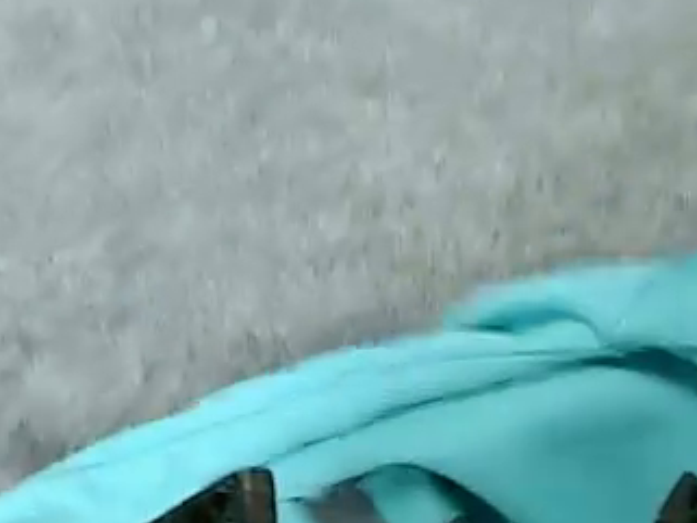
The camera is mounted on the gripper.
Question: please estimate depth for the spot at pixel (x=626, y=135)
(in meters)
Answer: 0.282 m.

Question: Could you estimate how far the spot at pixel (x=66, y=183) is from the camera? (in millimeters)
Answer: 266 mm.

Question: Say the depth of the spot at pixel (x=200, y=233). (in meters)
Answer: 0.266 m.

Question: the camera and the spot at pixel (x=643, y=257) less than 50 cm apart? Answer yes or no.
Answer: Yes.

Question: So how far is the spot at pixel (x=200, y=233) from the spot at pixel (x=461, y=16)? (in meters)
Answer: 0.097 m.

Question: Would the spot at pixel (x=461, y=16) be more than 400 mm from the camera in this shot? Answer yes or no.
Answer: No.

